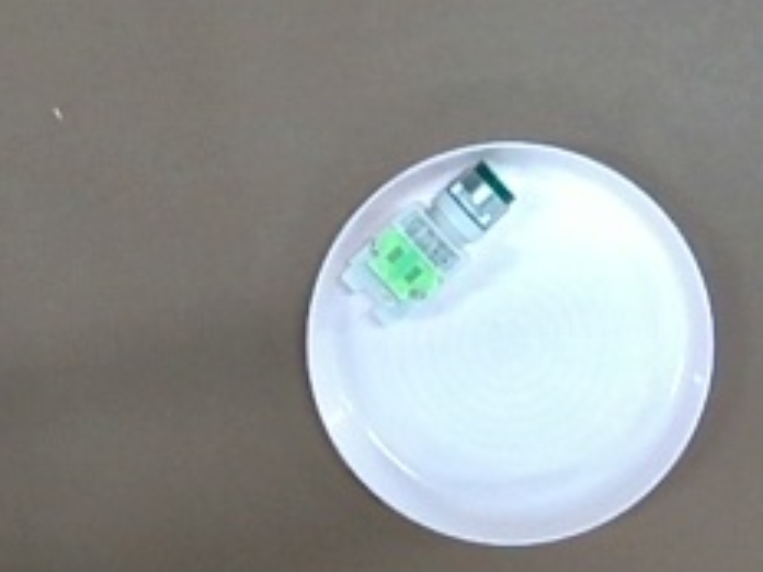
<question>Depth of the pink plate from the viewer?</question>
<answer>0.596 meters.</answer>
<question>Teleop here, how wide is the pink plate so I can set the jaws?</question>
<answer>0.186 meters.</answer>
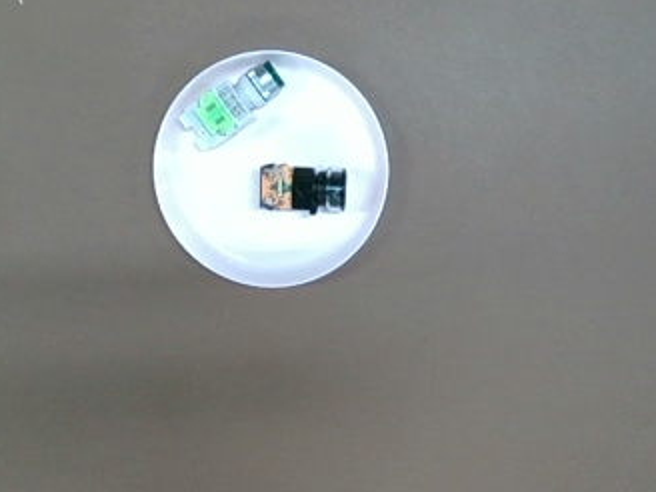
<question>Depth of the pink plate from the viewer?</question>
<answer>0.629 meters.</answer>
